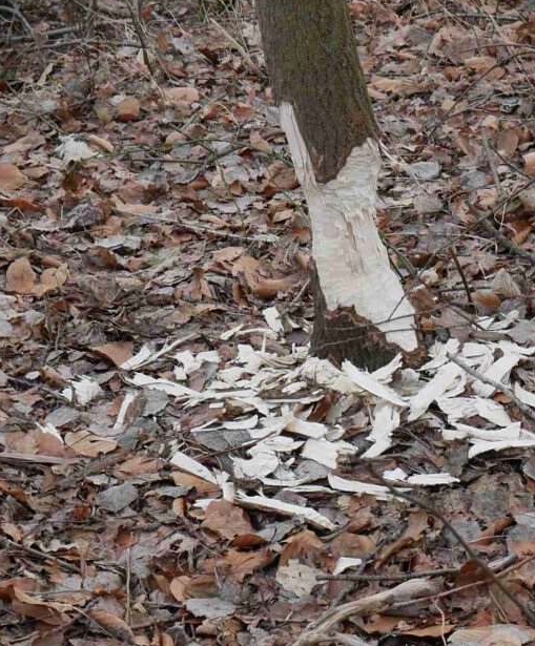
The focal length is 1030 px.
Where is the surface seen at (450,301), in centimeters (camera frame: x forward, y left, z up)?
(353, -63, 7)

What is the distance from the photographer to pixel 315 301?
130 inches

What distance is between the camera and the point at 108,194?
4771 mm

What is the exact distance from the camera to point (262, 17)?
305 cm

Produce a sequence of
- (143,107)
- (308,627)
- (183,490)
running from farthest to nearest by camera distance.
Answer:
(143,107) → (183,490) → (308,627)

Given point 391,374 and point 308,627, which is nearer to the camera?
point 308,627

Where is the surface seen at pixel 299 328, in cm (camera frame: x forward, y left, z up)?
(365, -11, -2)

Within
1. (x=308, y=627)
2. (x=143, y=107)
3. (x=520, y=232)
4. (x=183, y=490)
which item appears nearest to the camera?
(x=308, y=627)

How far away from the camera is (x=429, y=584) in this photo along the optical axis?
251cm

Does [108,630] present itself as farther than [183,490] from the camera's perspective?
No

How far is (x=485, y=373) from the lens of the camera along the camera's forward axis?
3.15 metres

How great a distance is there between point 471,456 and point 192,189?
231 cm

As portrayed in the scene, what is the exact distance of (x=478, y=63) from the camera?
5.20m

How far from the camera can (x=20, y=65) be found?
624cm

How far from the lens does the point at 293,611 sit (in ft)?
8.34

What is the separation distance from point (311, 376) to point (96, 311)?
1035 mm

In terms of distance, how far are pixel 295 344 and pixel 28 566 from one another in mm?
1258

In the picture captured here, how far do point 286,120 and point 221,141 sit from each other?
192 centimetres

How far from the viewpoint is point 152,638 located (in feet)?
8.22

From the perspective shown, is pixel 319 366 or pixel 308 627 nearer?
pixel 308 627

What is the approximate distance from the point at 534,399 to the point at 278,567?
93 cm

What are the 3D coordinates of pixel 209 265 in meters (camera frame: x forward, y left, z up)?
(4.07, 0.23, 0.23)

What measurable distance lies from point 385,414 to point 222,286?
1.11 metres
